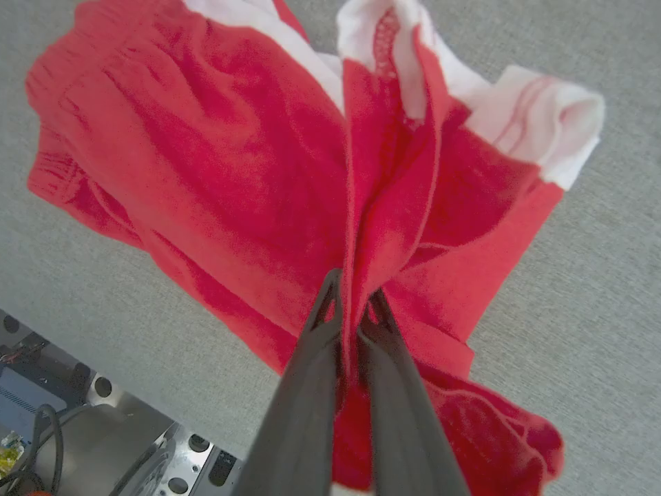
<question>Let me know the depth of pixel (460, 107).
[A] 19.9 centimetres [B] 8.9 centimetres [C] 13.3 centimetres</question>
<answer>[C] 13.3 centimetres</answer>
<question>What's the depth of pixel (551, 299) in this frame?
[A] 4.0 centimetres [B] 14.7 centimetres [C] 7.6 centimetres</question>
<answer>[B] 14.7 centimetres</answer>
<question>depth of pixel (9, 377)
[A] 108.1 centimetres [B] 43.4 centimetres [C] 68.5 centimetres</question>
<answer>[B] 43.4 centimetres</answer>
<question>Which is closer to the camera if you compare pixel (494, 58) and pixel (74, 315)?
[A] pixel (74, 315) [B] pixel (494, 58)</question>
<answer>[B] pixel (494, 58)</answer>
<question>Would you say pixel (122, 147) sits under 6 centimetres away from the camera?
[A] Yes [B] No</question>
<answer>[B] No</answer>
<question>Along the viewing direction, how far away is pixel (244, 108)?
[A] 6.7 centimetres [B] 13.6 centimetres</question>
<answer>[B] 13.6 centimetres</answer>
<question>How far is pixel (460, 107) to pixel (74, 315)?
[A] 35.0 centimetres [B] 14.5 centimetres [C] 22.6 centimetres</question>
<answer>[C] 22.6 centimetres</answer>
